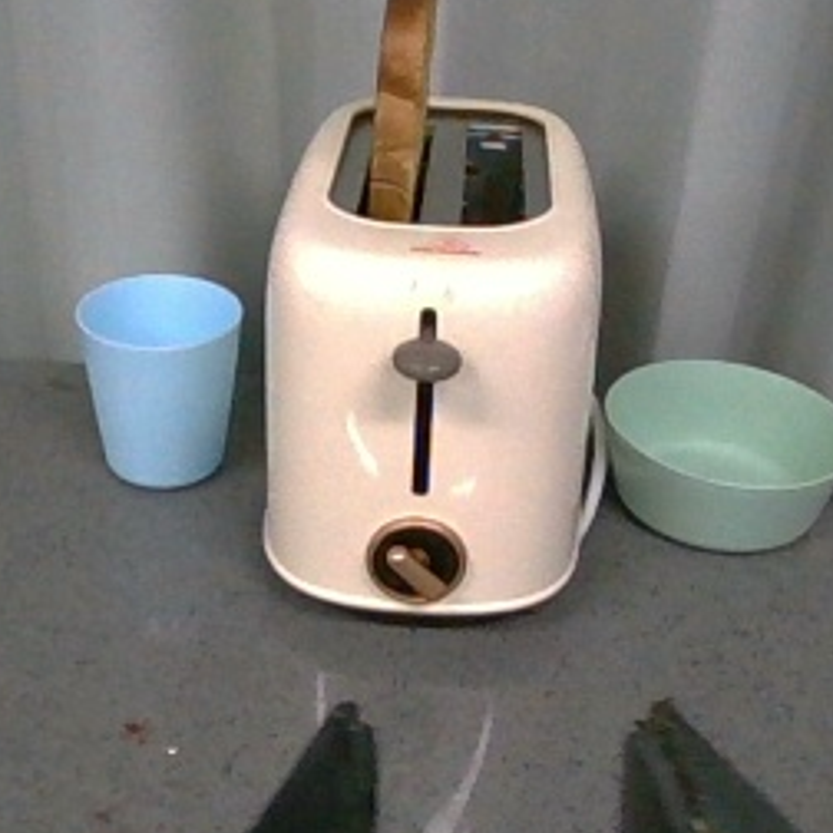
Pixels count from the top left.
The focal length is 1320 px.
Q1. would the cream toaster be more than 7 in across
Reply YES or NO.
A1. NO

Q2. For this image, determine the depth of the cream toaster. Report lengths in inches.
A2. Depth: 18.5 in.

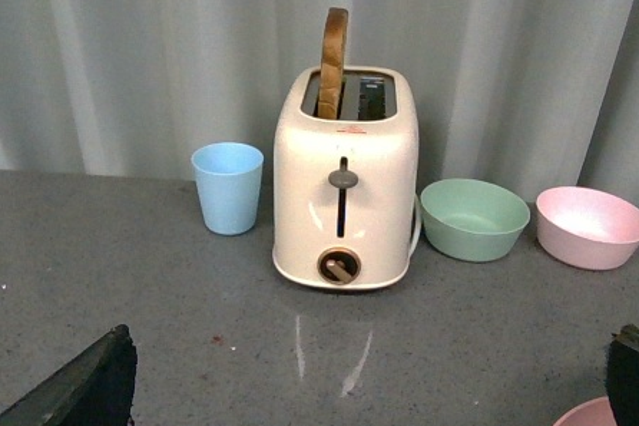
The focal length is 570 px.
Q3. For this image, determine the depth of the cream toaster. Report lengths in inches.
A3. Depth: 18.7 in.

